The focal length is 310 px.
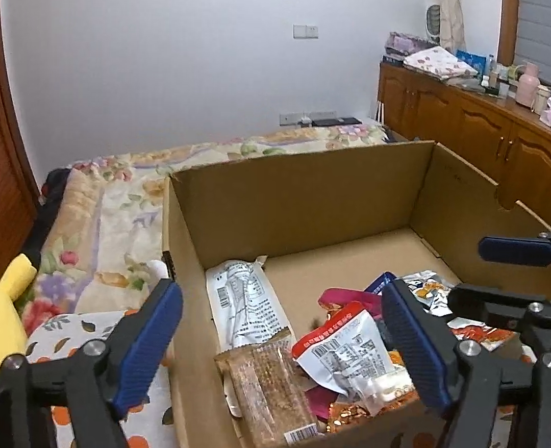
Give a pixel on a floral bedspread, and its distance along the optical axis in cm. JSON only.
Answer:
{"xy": [118, 208], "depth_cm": 89.1}

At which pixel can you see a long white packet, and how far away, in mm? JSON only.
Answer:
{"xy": [245, 310], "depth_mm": 274}

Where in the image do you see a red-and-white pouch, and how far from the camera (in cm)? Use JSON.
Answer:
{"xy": [347, 356], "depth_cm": 21.3}

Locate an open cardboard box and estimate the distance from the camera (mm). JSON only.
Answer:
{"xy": [301, 178], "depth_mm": 310}

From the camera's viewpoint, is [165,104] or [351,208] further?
[165,104]

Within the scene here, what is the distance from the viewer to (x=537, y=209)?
1047 millimetres

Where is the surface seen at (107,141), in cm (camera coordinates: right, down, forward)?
(-108.9, -51.6, 177.1)

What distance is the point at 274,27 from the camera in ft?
5.431

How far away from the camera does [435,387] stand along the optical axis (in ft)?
0.215

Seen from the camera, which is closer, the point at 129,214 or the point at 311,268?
the point at 311,268

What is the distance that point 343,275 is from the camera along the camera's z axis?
1.104 ft

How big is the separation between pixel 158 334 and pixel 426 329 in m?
0.084

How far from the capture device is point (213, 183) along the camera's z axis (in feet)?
0.943

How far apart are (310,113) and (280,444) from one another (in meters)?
2.137

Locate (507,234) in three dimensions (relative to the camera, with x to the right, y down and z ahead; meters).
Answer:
(0.227, 0.015, 0.246)

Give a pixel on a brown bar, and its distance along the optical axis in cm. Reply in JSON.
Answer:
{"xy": [271, 392], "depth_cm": 19.9}

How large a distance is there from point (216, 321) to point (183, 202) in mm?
117

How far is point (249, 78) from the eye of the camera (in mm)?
1819

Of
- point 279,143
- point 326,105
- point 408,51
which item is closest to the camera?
point 279,143

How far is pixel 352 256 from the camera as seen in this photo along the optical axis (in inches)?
14.10

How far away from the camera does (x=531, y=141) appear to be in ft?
3.271

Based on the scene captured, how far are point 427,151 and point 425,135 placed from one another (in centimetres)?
165.8
